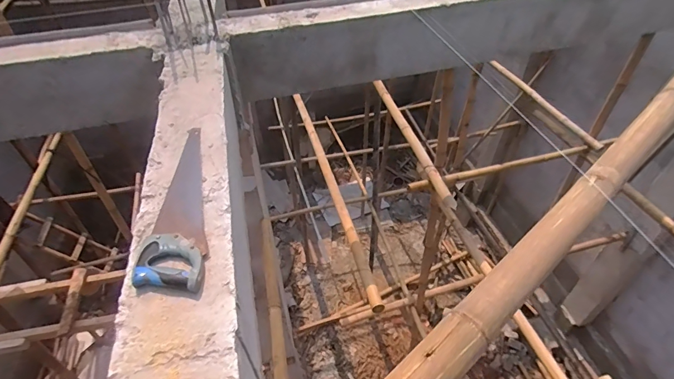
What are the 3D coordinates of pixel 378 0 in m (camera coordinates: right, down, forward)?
(0.177, -0.806, 1.669)

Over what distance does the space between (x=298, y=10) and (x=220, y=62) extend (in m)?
0.472

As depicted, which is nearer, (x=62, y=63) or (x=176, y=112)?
(x=176, y=112)

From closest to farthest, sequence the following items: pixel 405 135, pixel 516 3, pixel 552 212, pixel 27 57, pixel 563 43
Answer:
pixel 552 212 → pixel 27 57 → pixel 516 3 → pixel 563 43 → pixel 405 135

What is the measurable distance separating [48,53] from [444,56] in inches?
63.25

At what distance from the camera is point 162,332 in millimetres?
682

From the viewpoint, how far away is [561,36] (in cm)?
192.4

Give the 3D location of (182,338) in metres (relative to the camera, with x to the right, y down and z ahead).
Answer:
(-0.266, 0.255, 0.671)

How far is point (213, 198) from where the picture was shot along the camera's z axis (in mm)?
913

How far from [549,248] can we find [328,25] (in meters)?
1.249

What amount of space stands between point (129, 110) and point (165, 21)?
374 mm

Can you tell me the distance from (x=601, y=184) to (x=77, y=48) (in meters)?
1.715

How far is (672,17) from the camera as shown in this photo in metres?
2.050

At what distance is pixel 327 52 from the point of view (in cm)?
165.8

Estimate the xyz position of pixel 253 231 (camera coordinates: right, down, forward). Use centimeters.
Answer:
(-43.0, 21.3, 200.3)

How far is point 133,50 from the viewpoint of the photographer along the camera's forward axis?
57.44 inches

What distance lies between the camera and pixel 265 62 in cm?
162.9

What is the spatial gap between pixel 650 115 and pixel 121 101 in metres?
1.641

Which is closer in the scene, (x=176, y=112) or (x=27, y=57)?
(x=176, y=112)

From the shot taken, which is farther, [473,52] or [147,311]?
[473,52]

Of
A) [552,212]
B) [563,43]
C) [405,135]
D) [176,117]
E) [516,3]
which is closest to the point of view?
[552,212]

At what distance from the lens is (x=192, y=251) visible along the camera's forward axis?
0.774 m

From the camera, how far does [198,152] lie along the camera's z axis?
1012 millimetres
